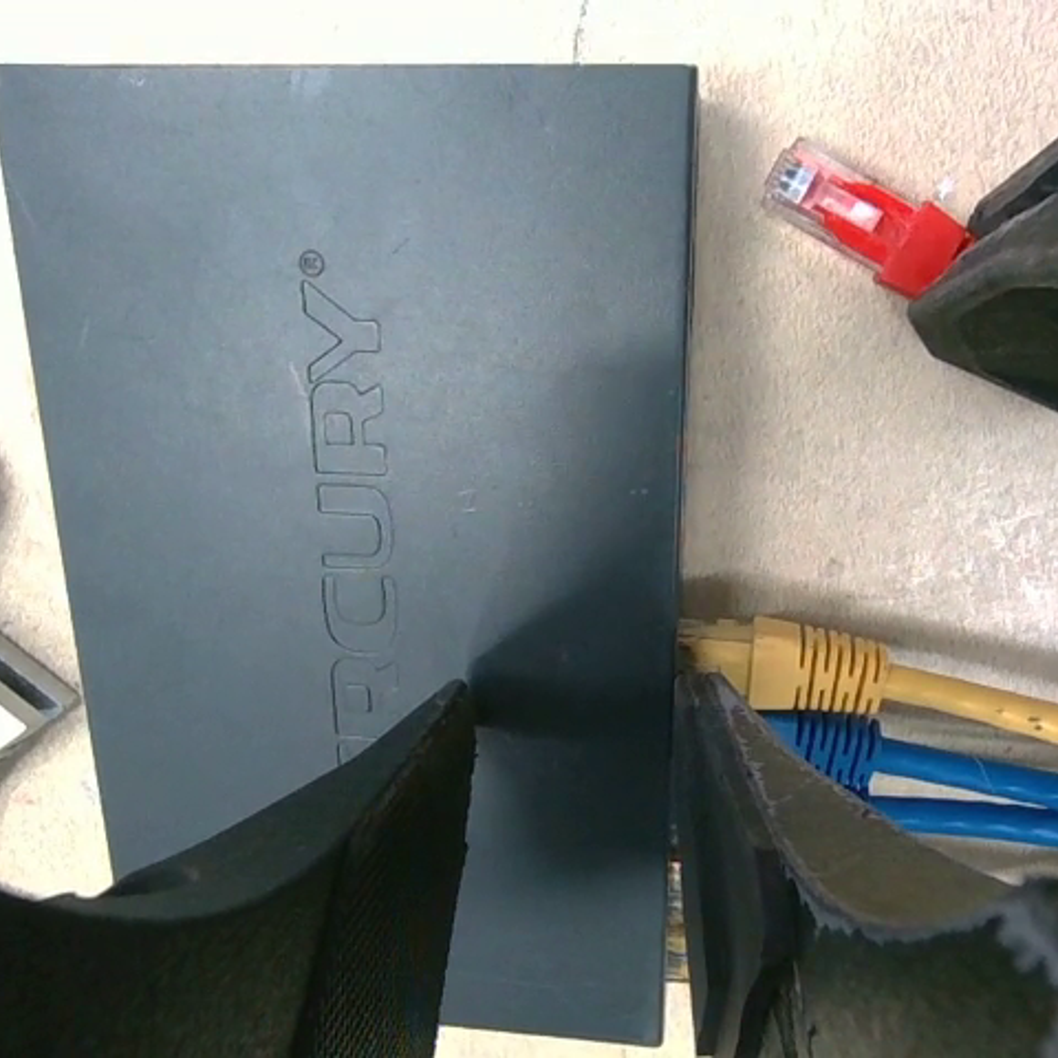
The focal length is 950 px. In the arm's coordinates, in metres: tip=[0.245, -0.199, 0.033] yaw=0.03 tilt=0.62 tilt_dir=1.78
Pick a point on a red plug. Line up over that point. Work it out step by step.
Red plug: pixel (891, 232)
Spot straight below the gripper: (585, 692)
Gap right in the image ≈ 0.043 m
Gap up in the image ≈ 0.070 m
Image right, in the arm's axes = (cos(yaw), sin(yaw)) = (cos(0.03), sin(0.03)) = (1.000, 0.030)
Image up, in the arm's axes = (-sin(yaw), cos(yaw)) = (-0.030, 1.000)
Move = gap right × image right + gap up × image up = 0.043 × (1.000, 0.030) + 0.070 × (-0.030, 1.000) = (0.041, 0.071) m
New position = tip + move = (0.245, -0.199) + (0.041, 0.071) = (0.286, -0.128) m
Length of the move = √(0.041² + 0.071²) = 0.082 m
Lined up before the move (within 0.02 m)? 0.082 ≥ 0.02, so no
